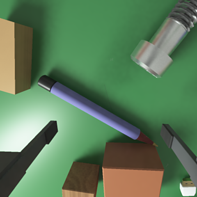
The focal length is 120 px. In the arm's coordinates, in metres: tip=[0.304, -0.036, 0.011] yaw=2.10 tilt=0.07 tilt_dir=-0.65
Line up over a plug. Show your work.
Plug: pixel (187, 187)
Going straight down, the gripper lands at: (111, 110)
Offset right in the image ~ 0.102 m
Offset up in the image ~ -0.099 m
Image right, in the arm's axes = (cos(yaw), sin(yaw)) = (cos(2.10), sin(2.10)) = (-0.505, 0.863)
Image up, in the arm's axes = (-sin(yaw), cos(yaw)) = (-0.863, -0.505)
Move = offset right * image right + offset up * image up = 0.102 * (-0.505, 0.863) + (-0.099) * (-0.863, -0.505) = (0.034, 0.138) m
Target = tip + move = (0.304, -0.036) + (0.034, 0.138) = (0.338, 0.102) m
Length of the move = sqrt(0.034**2 + 0.138**2) = 0.142 m
Lined up already (within 0.02 m)? 0.142 >= 0.02, so no
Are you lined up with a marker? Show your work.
Marker: pixel (92, 109)
Going straight down, the gripper lands at: (111, 110)
Offset right in the image ~ -0.019 m
Offset up in the image ~ 0.005 m
Image right, in the arm's axes = (cos(yaw), sin(yaw)) = (cos(2.10), sin(2.10)) = (-0.505, 0.863)
Image up, in the arm's axes = (-sin(yaw), cos(yaw)) = (-0.863, -0.505)
Move = offset right * image right + offset up * image up = -0.019 * (-0.505, 0.863) + 0.005 * (-0.863, -0.505) = (0.005, -0.019) m
Target = tip + move = (0.304, -0.036) + (0.005, -0.019) = (0.309, -0.055) m
Length of the move = sqrt(0.005**2 + (-0.019)**2) = 0.01965 m
Lined up (within 0.02 m)? 0.01965 < 0.02, so yes
